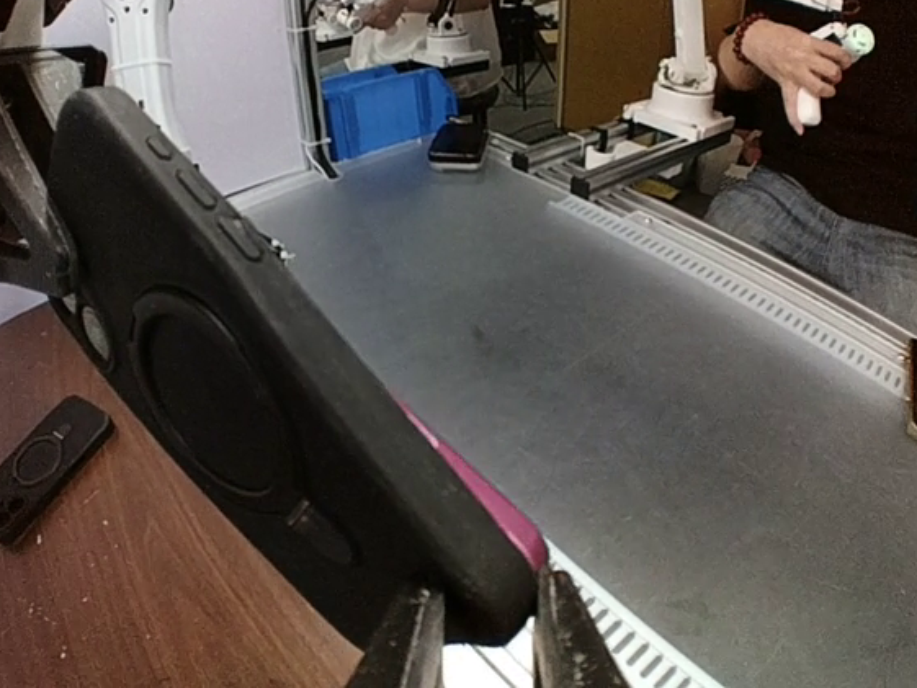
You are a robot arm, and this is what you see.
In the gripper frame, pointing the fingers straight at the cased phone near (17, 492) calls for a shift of 14.7 in to the left and 6.9 in down.
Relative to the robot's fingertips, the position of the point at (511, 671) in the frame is lower.
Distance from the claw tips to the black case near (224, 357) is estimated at 2.6 in.
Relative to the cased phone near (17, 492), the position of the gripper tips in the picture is lower.
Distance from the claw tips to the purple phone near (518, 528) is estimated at 0.6 in.
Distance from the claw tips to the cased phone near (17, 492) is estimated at 17.5 in.
